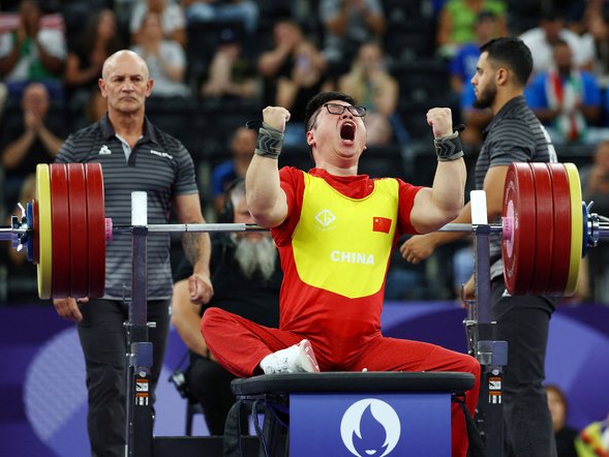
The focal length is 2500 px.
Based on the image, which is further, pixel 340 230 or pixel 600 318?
pixel 600 318

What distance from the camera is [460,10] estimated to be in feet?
72.7

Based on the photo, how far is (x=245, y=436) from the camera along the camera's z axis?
10.0m

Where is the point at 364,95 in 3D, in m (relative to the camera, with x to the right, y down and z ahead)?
(0.48, -1.06, 19.92)

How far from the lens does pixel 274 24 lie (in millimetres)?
21782

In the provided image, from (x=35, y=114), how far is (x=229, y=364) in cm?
954

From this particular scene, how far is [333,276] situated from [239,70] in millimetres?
11209

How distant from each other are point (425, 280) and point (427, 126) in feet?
14.4

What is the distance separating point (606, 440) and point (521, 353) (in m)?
4.15

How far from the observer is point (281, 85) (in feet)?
65.4

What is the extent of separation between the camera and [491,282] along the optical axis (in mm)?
10708

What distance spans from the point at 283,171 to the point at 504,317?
146 centimetres

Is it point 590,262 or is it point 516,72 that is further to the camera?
point 590,262

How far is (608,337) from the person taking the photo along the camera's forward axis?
48.3ft

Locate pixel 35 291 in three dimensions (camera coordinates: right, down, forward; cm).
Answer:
(-172, 40, 1597)

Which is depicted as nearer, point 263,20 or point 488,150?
point 488,150

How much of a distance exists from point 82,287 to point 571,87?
11.3m

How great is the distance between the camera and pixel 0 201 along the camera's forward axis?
17.6 meters

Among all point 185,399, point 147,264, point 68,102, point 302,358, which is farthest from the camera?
point 68,102

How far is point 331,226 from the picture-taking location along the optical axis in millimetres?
9265

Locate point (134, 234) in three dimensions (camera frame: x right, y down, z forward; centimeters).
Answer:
(-64, 2, 943)

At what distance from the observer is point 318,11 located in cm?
2283

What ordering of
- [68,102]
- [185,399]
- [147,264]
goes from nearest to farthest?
1. [147,264]
2. [185,399]
3. [68,102]
